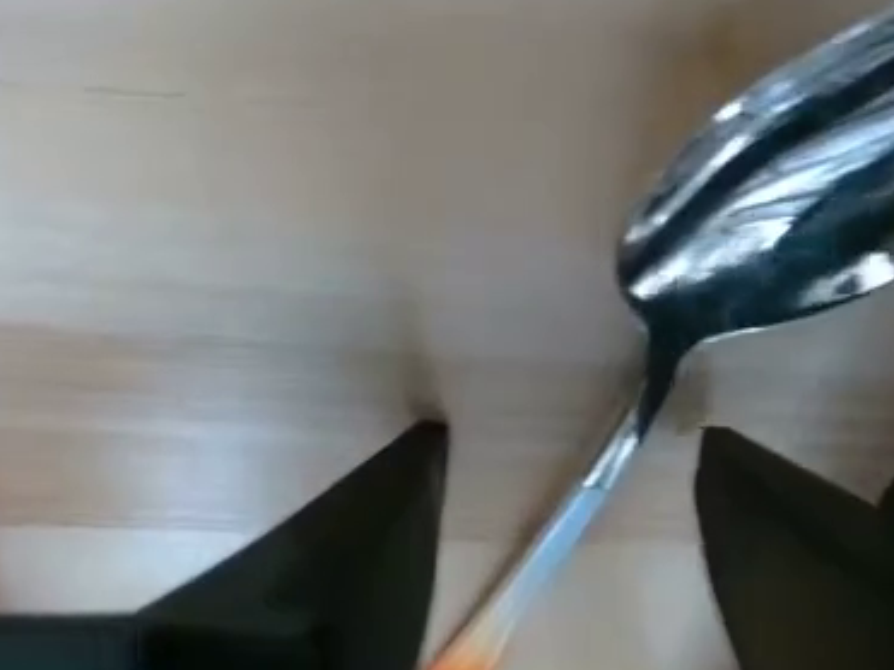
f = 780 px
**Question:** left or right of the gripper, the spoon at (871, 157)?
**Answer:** right

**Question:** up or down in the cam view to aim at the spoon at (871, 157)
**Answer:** up

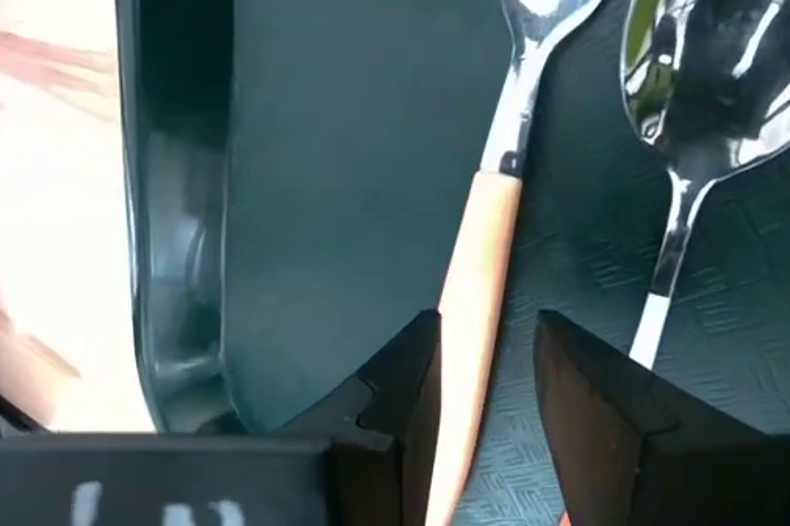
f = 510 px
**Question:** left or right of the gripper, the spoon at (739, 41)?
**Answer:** right

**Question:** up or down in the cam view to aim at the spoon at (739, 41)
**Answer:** up

